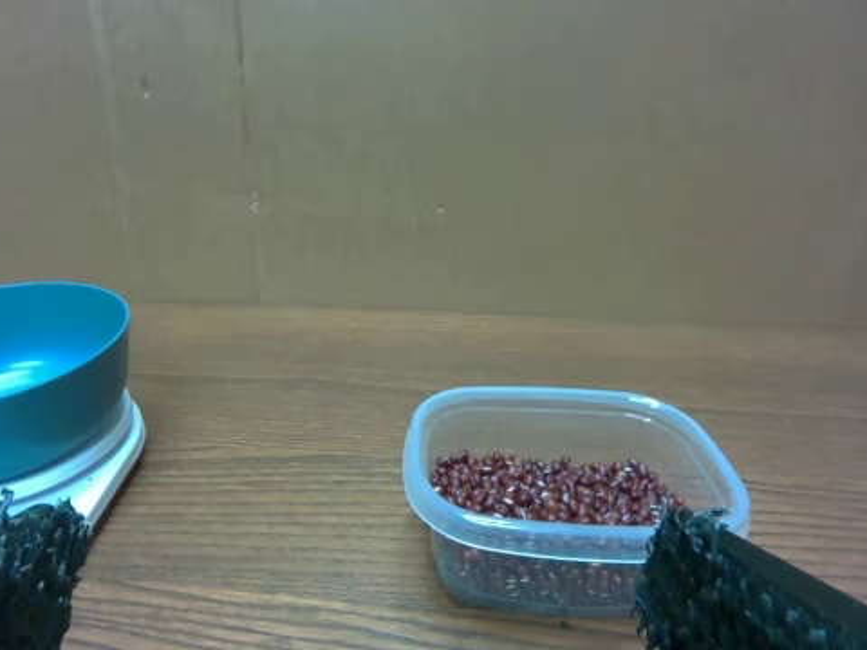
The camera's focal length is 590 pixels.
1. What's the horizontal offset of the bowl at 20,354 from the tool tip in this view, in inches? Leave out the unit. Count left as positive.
10
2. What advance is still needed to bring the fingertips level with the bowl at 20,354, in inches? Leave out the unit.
12
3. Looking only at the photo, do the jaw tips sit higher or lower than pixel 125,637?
higher
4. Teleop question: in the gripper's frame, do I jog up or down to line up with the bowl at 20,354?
down
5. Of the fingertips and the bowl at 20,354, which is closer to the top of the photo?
the bowl at 20,354
